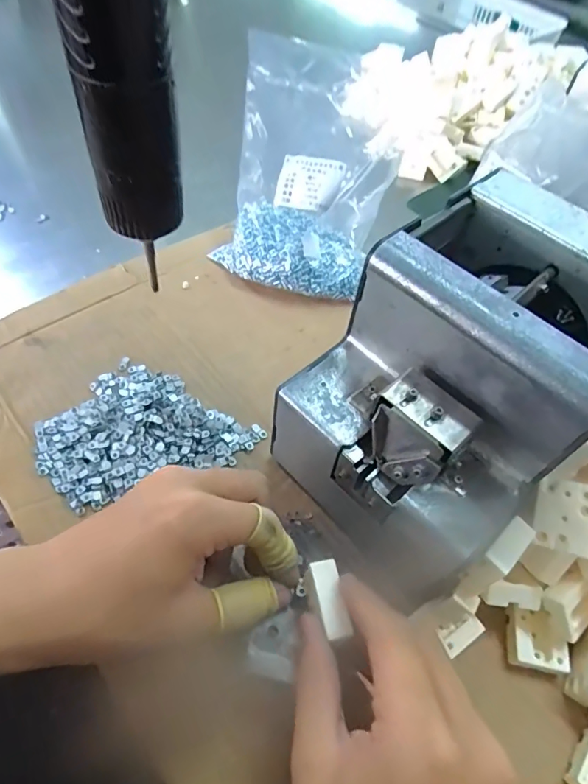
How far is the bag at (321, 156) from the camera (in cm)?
38.9
